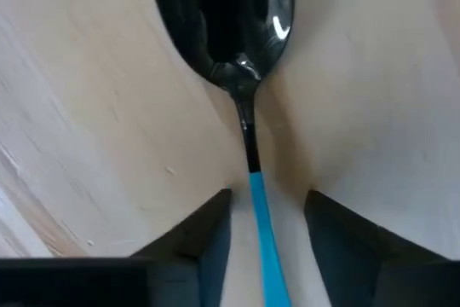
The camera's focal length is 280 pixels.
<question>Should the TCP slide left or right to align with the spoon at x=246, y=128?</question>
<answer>Left, I think.</answer>
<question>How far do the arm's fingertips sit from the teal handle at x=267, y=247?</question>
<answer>Roughly 1.7 cm.</answer>
